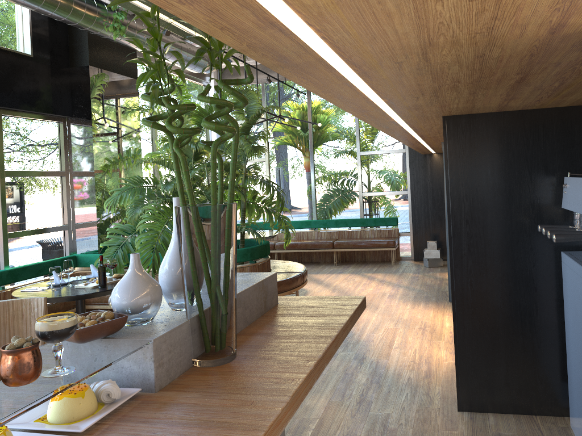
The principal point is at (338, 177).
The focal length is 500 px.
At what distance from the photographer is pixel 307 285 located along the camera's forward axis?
7.90 meters

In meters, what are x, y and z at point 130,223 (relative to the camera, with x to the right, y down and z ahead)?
(-2.73, 0.61, 6.61)

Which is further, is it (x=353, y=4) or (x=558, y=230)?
(x=558, y=230)

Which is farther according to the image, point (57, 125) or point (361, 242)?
point (361, 242)

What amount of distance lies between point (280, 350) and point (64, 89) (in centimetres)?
604

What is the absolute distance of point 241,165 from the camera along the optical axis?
6586 mm

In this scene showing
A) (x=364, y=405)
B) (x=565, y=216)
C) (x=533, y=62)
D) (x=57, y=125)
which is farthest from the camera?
(x=57, y=125)

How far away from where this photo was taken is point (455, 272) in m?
3.45

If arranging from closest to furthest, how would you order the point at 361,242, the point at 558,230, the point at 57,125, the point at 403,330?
the point at 558,230 < the point at 403,330 < the point at 57,125 < the point at 361,242

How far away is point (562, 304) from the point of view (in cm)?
329

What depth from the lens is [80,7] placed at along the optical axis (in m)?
5.46

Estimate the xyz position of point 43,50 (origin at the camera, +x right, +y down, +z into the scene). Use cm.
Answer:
(-362, -155, 617)

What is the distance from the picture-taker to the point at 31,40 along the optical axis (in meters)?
5.98

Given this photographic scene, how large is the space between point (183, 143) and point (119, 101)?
19.2ft

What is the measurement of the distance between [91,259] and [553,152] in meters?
5.62

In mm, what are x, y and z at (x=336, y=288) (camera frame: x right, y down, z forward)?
(-33, 1661, 7582)

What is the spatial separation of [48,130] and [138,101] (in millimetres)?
1429

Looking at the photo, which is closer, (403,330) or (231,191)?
(231,191)

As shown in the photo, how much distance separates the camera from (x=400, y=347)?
15.8 feet

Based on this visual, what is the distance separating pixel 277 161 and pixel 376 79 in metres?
8.52

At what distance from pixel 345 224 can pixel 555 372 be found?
22.2 ft

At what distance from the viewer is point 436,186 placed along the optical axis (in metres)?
9.49

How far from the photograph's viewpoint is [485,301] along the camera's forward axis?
3.40m
